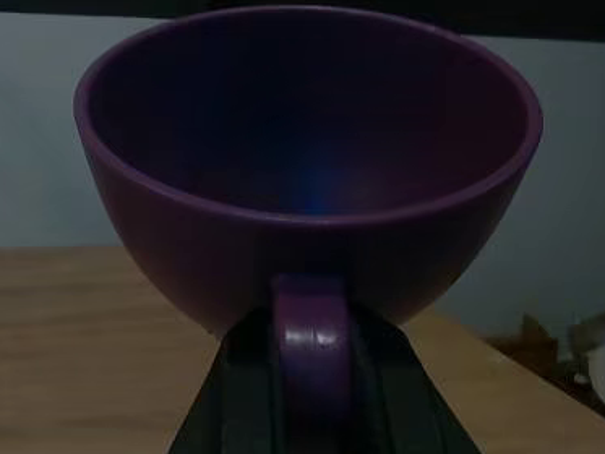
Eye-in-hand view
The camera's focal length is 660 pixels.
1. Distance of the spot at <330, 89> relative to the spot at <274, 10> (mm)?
Somewhere around 26 millimetres.
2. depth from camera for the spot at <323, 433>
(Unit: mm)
The spot at <323, 433> sits about 92 millimetres away.
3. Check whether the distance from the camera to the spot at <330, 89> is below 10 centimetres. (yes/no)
no
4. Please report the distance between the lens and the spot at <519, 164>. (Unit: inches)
Maybe 4.5 inches.
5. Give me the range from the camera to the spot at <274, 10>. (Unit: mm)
Looks like 165 millimetres.
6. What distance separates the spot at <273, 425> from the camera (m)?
The depth is 0.074 metres.
